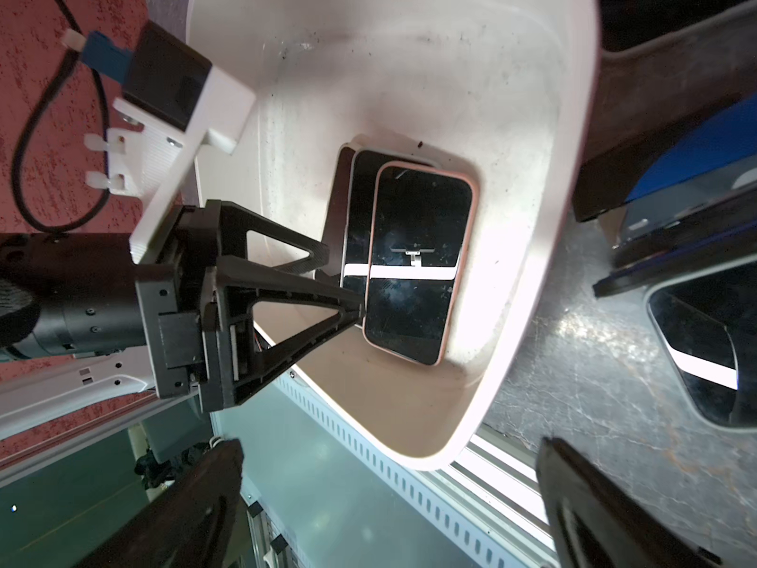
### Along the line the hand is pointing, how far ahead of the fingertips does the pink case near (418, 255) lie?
~16 cm

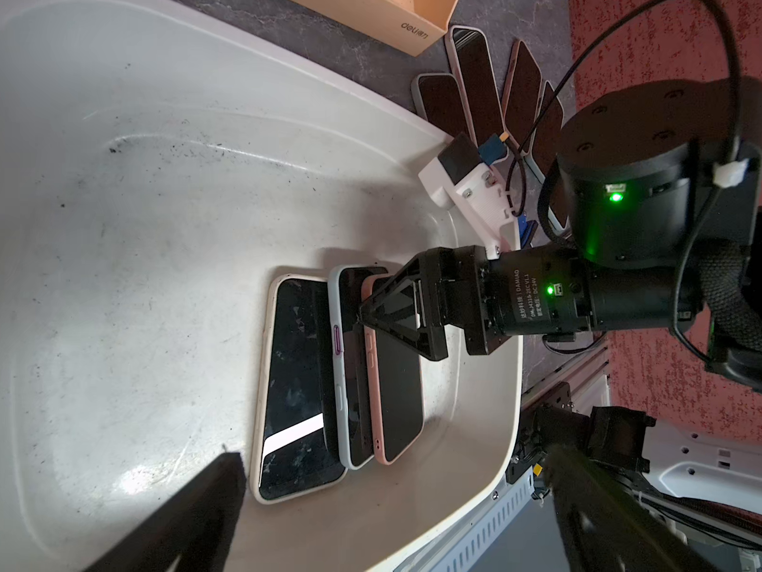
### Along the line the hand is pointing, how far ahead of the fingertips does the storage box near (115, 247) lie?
~11 cm

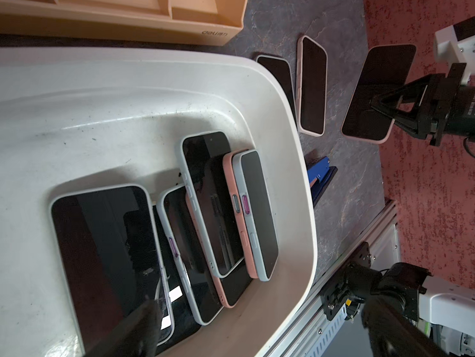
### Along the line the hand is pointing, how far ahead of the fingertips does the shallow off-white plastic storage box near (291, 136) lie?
~20 cm

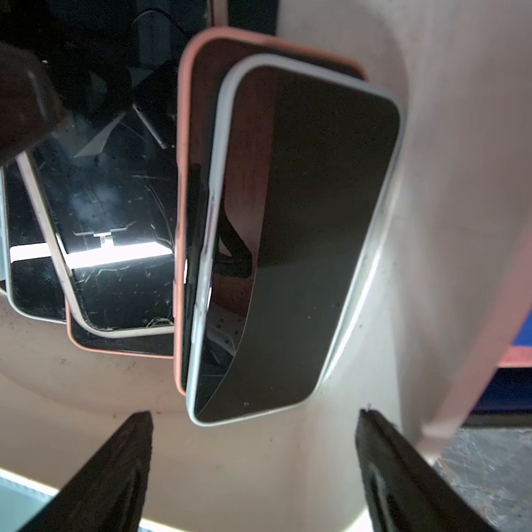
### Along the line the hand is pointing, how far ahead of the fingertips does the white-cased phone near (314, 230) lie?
~6 cm

